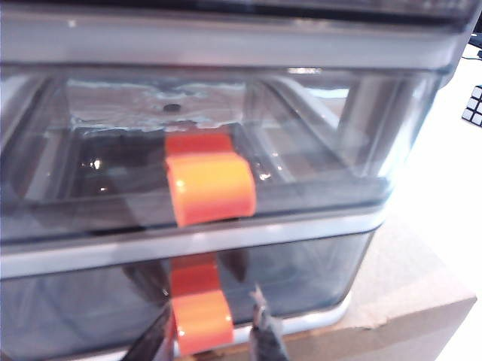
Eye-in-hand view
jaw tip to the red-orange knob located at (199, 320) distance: 0.5cm
